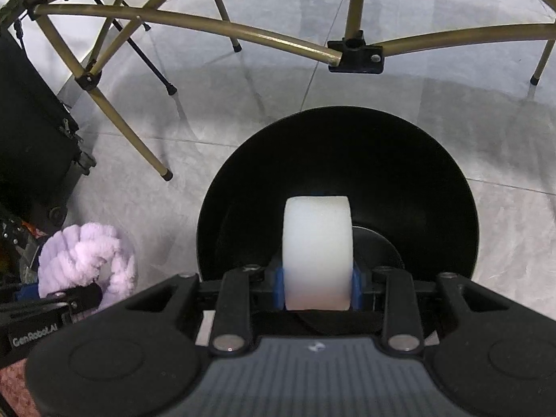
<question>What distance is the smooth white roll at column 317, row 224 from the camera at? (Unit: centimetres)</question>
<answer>11.9 cm</answer>
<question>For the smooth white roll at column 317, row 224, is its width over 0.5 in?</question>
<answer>Yes</answer>
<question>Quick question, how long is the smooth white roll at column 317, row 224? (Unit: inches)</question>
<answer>1.9 in</answer>
